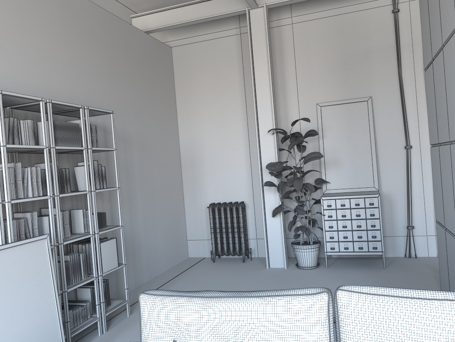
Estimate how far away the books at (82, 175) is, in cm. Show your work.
Opposite edges: (83, 161), (83, 190)
Real size ~ 30.2 cm
Size in the image = 190 - 161 = 29 px
Focal length ~ 390 px
Depth = focal length * real size / size in the image = 390 * 30.2 / 29 = 406.1 cm
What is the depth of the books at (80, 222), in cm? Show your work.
Opposite edges: (79, 209), (79, 233)
Real size ~ 24.4 cm
Size in the image = 233 - 209 = 24 px
Depth = focal length * real size / size in the image = 390 * 24.4 / 24 = 396.5 cm
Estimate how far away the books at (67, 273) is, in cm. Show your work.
Opposite edges: (59, 260), (61, 288)
Real size ~ 25.6 cm
Size in the image = sqrt((61 - 59)**2 + (288 - 260)**2) = 28 px
Depth = focal length * real size / size in the image = 390 * 25.6 / 28 = 356.6 cm
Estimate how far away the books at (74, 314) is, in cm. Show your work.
Opposite edges: (62, 315), (85, 315)
Real size ~ 22.6 cm
Size in the image = 85 - 62 = 23 px
Depth = focal length * real size / size in the image = 390 * 22.6 / 23 = 383.2 cm
